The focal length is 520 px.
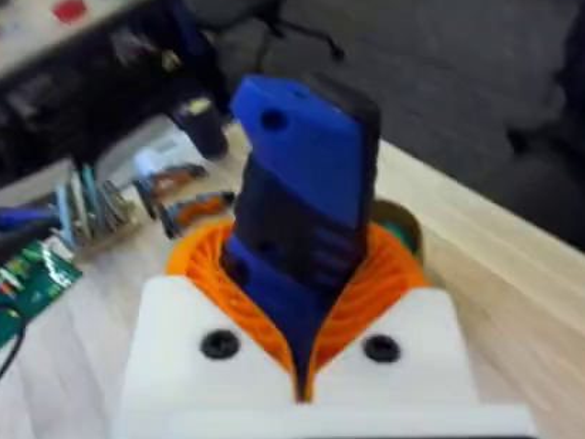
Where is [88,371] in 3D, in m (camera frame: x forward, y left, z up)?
(0.691, 0.270, -0.201)

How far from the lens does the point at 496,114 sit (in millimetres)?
2160

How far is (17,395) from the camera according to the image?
694 mm

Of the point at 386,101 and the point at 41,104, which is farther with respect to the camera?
the point at 41,104

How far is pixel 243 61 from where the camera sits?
321.1 centimetres

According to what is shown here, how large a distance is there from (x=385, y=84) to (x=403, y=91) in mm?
126

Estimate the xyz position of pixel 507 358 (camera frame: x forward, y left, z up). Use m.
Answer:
(0.547, -0.226, -0.146)

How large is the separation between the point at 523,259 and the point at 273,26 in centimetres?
304.8

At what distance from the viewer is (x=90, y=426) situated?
629mm

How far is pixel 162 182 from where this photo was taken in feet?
3.055

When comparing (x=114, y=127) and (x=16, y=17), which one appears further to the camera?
(x=16, y=17)

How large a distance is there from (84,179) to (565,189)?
2.722 ft

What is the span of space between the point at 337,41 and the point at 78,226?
98.33 inches

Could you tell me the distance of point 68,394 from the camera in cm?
67.4

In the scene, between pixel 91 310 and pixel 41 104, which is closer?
pixel 91 310

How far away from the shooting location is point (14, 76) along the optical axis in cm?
251.1

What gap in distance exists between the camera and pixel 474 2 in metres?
2.899

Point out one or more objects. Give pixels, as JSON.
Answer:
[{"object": "bright blue screwdriver", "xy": [301, 206]}]
